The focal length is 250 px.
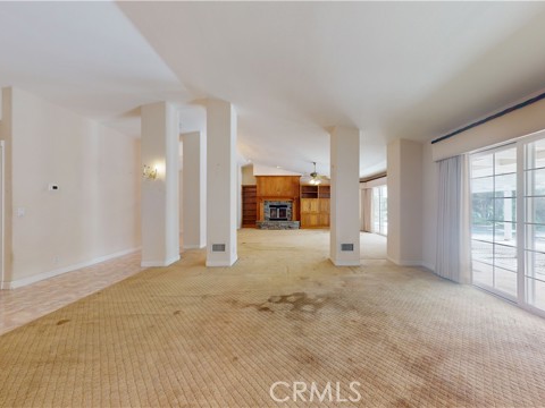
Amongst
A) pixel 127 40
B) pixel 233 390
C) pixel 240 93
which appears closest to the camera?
pixel 233 390

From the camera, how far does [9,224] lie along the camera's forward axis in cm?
389

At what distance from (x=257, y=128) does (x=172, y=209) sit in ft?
9.01

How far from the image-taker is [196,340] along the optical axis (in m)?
2.21

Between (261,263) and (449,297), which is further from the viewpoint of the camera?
(261,263)

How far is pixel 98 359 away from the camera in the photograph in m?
1.98

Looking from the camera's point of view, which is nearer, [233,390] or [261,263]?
[233,390]

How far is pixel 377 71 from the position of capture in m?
2.78

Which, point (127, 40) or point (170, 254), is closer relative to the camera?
point (127, 40)

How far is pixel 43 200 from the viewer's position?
4.36 meters

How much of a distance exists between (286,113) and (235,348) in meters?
3.95

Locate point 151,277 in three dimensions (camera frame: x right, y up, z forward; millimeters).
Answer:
(-1928, -1182, 4218)

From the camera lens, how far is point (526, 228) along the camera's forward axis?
2.69 metres

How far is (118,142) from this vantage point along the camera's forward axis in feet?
19.6

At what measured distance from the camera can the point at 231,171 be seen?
483cm

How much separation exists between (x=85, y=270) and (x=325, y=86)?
5.11 m

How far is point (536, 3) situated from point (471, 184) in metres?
2.44

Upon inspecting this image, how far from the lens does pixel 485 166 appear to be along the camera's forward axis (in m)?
3.48

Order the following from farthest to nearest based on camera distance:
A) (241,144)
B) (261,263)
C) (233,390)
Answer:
(241,144) → (261,263) → (233,390)

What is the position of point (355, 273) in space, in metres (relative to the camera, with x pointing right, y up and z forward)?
(1.44, -1.18, 4.23)

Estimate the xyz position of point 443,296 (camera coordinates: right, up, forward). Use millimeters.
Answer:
(2188, -1178, 3110)

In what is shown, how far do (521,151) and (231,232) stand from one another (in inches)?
171

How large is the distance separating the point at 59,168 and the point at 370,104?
207 inches
